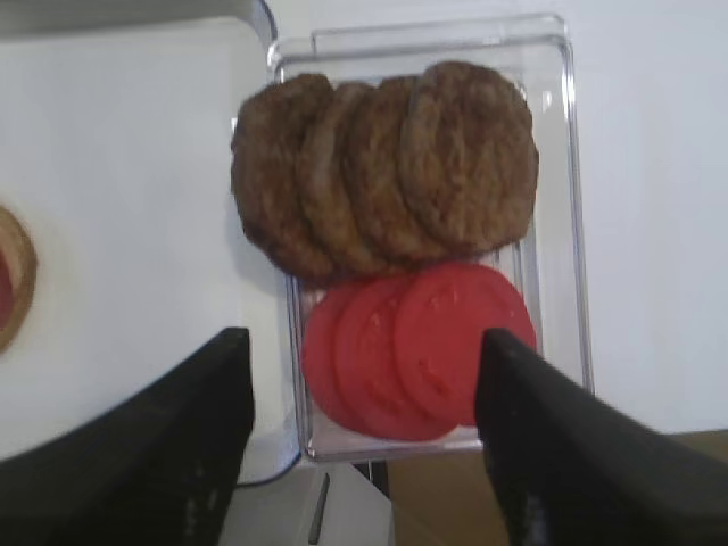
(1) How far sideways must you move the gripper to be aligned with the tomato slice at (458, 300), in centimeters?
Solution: The horizontal offset in the image from the tool tip to the tomato slice at (458, 300) is 4.5 cm right.
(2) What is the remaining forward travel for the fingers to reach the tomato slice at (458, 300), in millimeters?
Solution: Measured along the approach axis, the fingertips are short of the tomato slice at (458, 300) by 135 mm.
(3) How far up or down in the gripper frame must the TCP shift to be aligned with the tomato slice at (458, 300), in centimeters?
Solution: In gripper coordinates, the vertical correction needed to align with the tomato slice at (458, 300) is 5.0 cm down.
